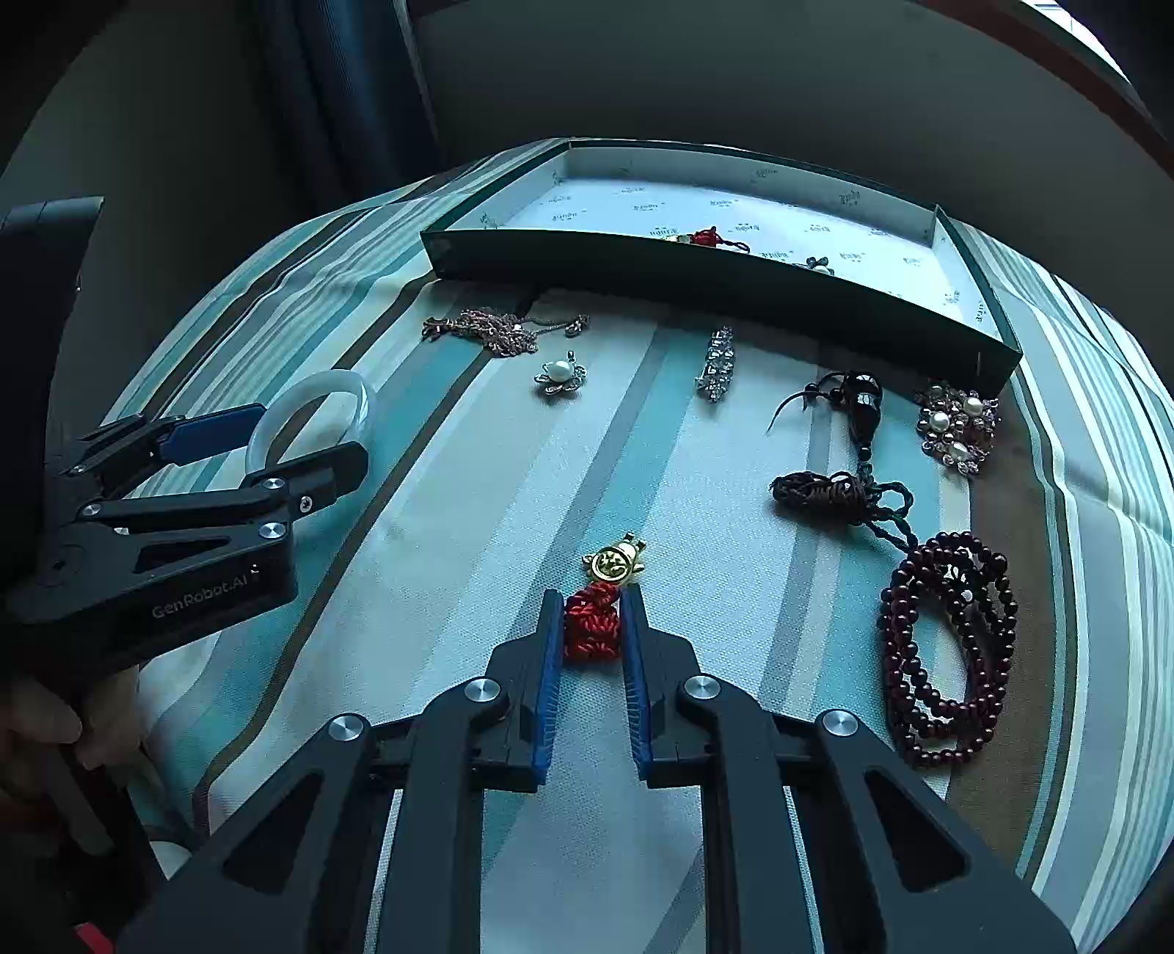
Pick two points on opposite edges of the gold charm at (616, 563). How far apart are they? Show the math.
Real span ≈ 1.9 cm
Endpoints: (593, 577), (645, 546)
Apparent span = sqrt((645 - 593)^2 + (577 - 546)^2) = 61 px
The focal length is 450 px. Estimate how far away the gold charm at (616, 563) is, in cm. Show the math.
Depth = focal length * real span / apparent span = 450 * 1.9 / 61 = 14.0 cm
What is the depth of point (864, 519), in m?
0.13
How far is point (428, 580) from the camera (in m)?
0.14
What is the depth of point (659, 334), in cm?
19.6
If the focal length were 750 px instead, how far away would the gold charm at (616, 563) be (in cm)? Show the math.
Depth = focal length * real span / apparent span = 750 * 1.9 / 61 = 23.4 cm
